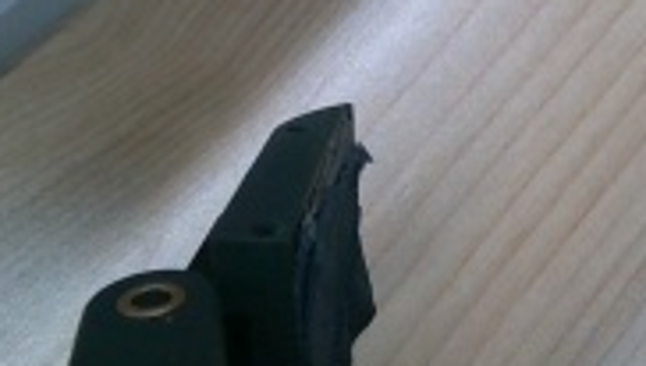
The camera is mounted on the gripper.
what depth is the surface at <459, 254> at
I'd say 5.7 in.
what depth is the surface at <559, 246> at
I'd say 5.7 in.
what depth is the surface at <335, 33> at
I'd say 6.0 in.
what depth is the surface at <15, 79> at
I'd say 5.8 in.
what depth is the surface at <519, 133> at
I'd say 5.9 in.
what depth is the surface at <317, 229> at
I'd say 3.3 in.
